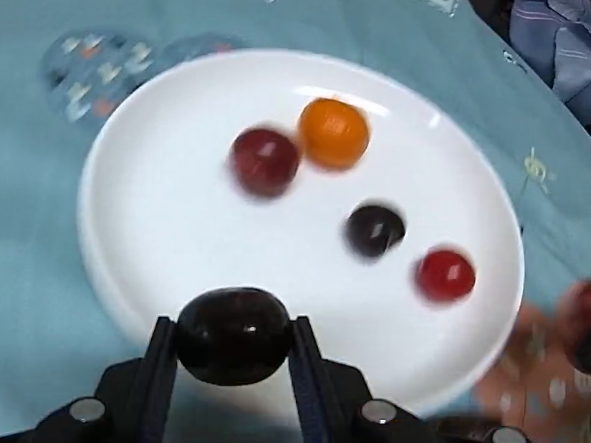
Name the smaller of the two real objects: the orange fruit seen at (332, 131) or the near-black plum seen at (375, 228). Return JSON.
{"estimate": "near-black plum"}
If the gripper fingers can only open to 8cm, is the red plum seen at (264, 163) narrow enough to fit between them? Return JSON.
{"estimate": true}
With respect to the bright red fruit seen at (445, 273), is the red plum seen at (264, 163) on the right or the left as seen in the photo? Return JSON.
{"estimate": "left"}
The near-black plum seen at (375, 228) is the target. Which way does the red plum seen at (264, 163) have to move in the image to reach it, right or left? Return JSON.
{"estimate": "right"}
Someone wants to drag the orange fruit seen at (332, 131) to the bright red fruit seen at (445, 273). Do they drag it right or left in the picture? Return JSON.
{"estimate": "right"}
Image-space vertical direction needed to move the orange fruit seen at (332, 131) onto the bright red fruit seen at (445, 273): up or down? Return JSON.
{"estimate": "down"}
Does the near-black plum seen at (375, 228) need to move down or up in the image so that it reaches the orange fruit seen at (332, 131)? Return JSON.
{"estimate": "up"}
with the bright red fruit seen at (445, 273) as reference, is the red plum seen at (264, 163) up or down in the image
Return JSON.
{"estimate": "up"}
